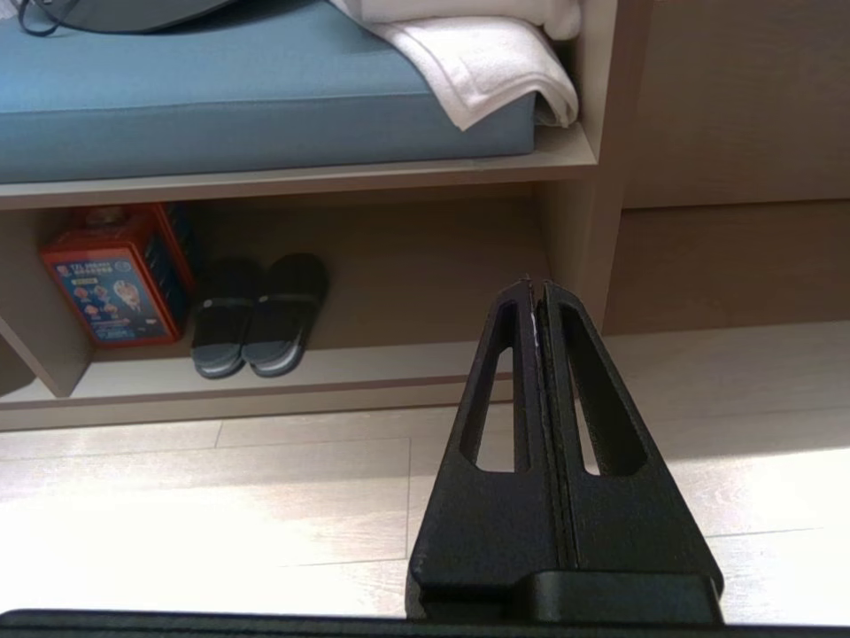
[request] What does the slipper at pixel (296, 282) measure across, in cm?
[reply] 10.2 cm.
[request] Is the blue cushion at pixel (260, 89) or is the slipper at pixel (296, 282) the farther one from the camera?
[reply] The slipper.
